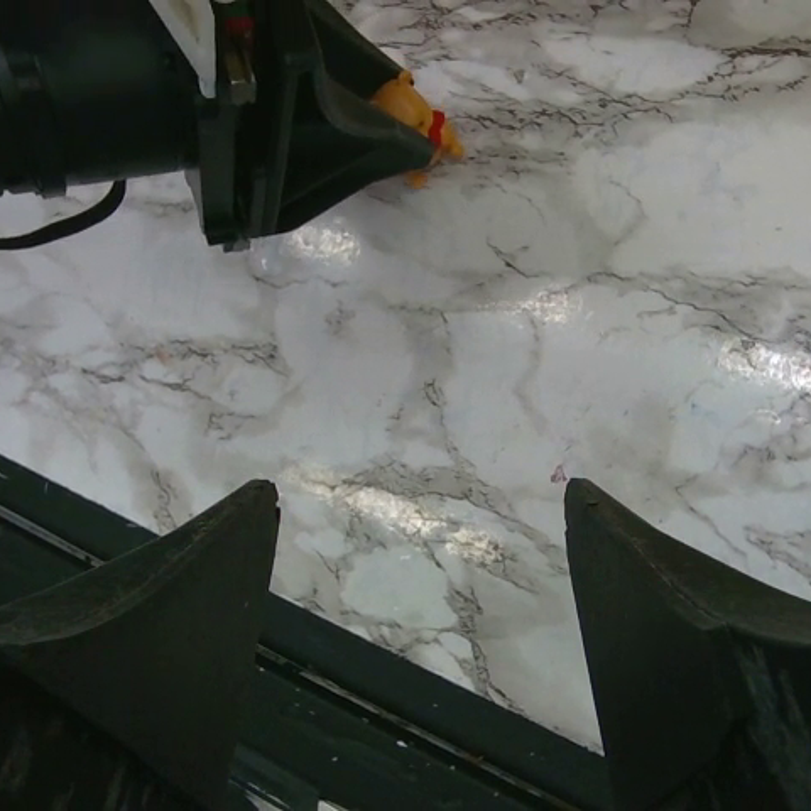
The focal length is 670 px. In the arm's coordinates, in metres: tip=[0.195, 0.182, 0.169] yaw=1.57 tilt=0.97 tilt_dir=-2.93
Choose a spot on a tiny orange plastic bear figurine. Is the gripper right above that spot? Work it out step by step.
Tiny orange plastic bear figurine: at (397, 97)
Going straight down, the gripper lands at: (534, 474)
Error right in the image ≈ -0.043 m
Error up in the image ≈ 0.155 m
Image right, in the arm's axes = (cos(yaw), sin(yaw)) = (cos(1.57), sin(1.57)) = (0.001, 1.000)
Image up, in the arm's axes = (-sin(yaw), cos(yaw)) = (-1.000, 0.001)
Move = error right × image right + error up × image up = -0.043 × (0.001, 1.000) + 0.155 × (-1.000, 0.001) = (-0.155, -0.043) m
New position = tip + move = (0.195, 0.182) + (-0.155, -0.043) = (0.040, 0.139) m
Length of the move = √((-0.155)² + (-0.043)²) = 0.161 m
Lined up (within 0.02 m)? 0.161 ≥ 0.02, so no
